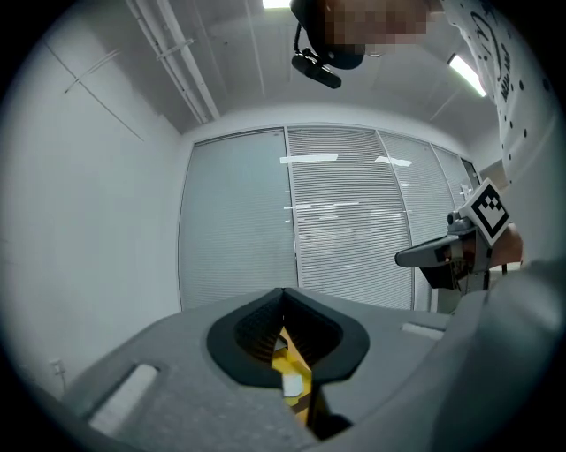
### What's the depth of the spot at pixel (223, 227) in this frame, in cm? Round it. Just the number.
109

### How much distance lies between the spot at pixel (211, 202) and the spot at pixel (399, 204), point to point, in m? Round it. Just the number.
1.83

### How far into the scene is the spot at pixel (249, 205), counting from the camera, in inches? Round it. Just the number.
44

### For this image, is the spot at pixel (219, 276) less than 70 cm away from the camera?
nope

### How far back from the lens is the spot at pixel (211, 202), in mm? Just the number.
1144

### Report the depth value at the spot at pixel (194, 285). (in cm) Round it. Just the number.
100

